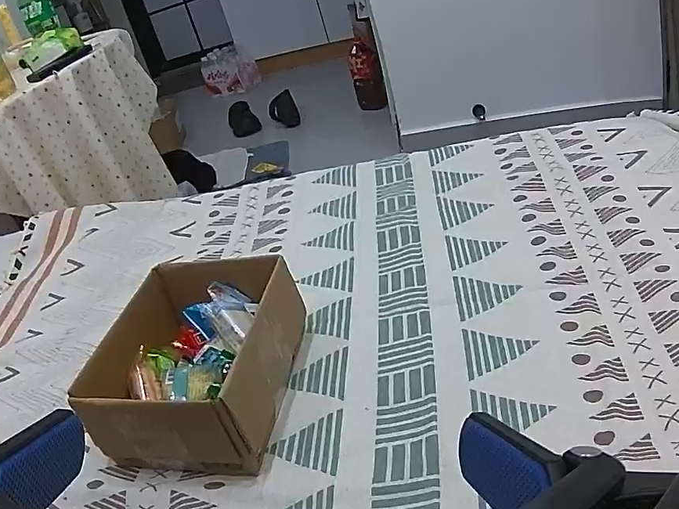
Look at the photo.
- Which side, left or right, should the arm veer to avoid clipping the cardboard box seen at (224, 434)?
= right
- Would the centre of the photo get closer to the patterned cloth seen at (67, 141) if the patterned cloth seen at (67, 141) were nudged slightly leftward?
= no
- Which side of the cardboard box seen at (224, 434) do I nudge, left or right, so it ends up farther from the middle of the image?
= right
